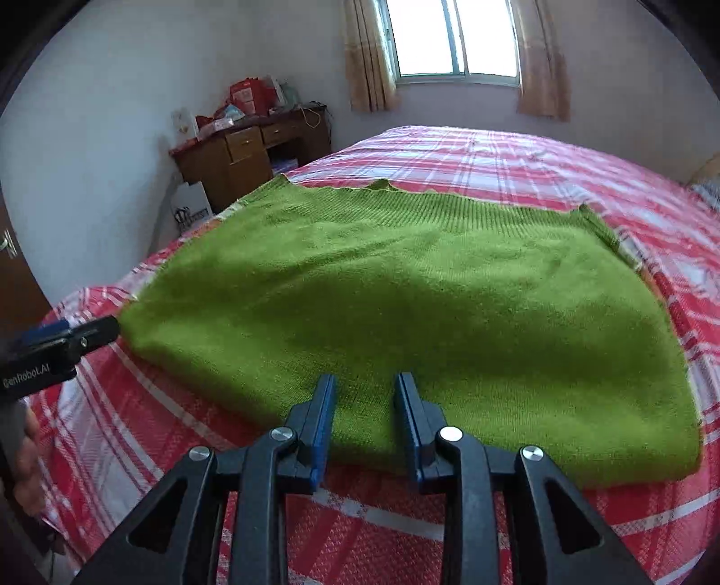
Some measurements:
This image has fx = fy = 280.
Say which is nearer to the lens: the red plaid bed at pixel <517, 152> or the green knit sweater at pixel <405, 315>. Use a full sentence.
Comparing the red plaid bed at pixel <517, 152> and the green knit sweater at pixel <405, 315>, the smaller distance from the camera belongs to the green knit sweater.

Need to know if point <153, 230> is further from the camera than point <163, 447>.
yep

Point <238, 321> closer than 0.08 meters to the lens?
nope

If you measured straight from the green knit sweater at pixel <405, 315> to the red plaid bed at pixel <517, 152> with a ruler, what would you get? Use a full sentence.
The estimated distance from the red plaid bed at pixel <517, 152> to the green knit sweater at pixel <405, 315> is 0.65 meters.

